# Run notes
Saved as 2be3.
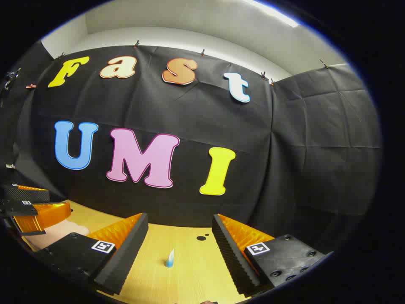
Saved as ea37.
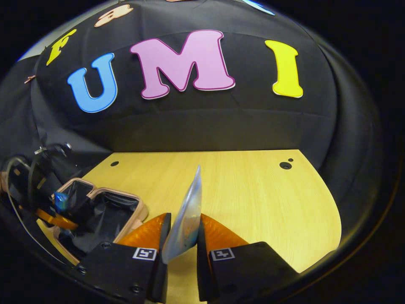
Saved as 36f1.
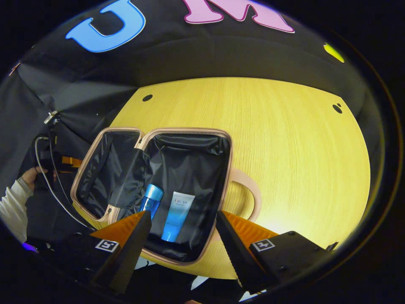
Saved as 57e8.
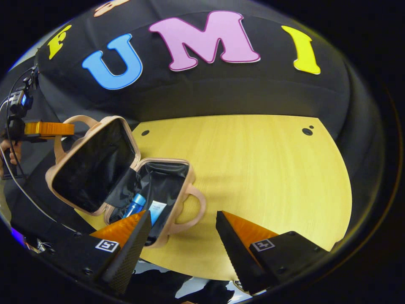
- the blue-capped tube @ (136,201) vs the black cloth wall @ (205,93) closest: blue-capped tube
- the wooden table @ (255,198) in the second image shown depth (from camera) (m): 0.366
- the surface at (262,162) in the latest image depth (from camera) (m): 0.434
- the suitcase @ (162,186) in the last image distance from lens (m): 0.458
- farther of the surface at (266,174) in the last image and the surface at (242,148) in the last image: surface at (242,148) in the last image
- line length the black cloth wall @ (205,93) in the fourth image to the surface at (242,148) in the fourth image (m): 0.302
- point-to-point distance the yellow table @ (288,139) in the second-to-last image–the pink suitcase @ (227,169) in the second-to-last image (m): 0.219
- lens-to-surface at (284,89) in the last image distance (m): 0.439
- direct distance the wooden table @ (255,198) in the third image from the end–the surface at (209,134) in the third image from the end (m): 0.336
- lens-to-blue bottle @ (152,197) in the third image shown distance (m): 0.296
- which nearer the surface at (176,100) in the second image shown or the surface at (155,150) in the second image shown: surface at (176,100) in the second image shown
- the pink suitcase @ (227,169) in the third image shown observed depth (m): 0.257
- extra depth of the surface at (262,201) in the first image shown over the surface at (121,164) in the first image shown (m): 0.220
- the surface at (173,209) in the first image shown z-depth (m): 0.674
